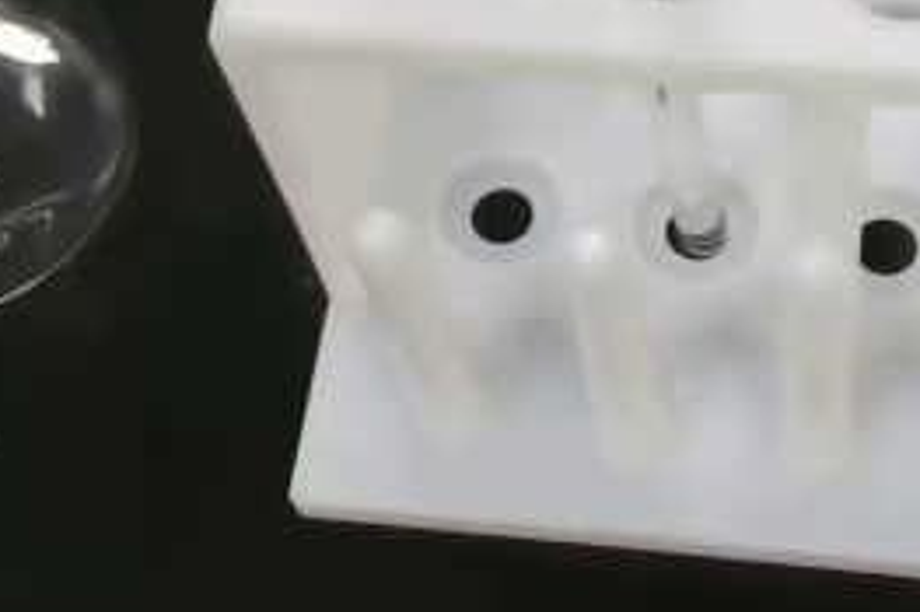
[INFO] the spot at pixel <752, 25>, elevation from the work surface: 8.6 centimeters
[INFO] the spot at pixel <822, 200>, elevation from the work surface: 5.7 centimeters
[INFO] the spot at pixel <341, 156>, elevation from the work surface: 5.1 centimeters
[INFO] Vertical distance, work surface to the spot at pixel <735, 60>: 8.6 centimeters
